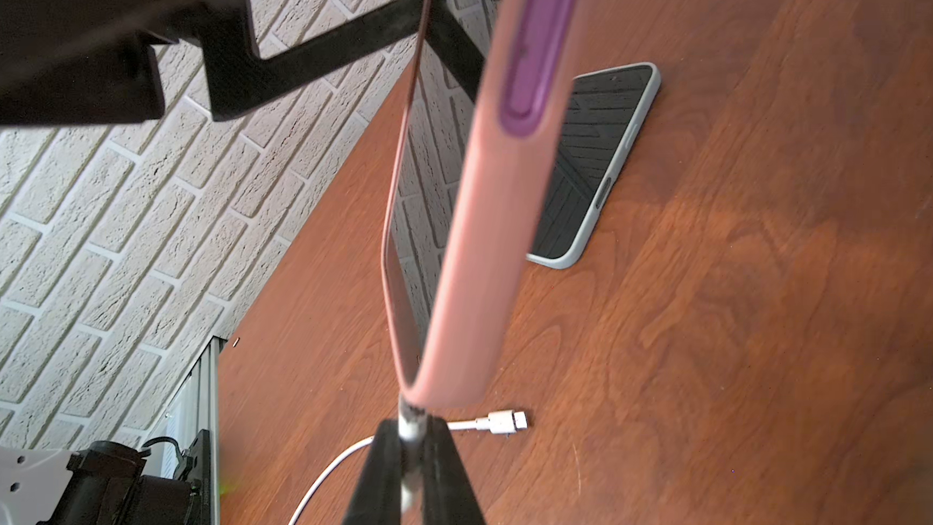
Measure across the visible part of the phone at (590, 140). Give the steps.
Real span ≈ 15.7 cm
Edge pixels: (534, 262), (625, 66)
Apparent span = √((625 − 534)² + (262 − 66)²) = 216 px
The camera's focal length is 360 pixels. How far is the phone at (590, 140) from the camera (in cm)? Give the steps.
Distance = focal length × real span ÷ apparent span = 360 × 15.7 ÷ 216 = 26.2 cm
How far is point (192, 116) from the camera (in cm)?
57.4
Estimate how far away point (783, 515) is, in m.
0.128
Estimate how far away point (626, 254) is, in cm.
21.1
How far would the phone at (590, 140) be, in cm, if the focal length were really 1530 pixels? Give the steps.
Distance = focal length × real span ÷ apparent span = 1530 × 15.7 ÷ 216 = 111.2 cm
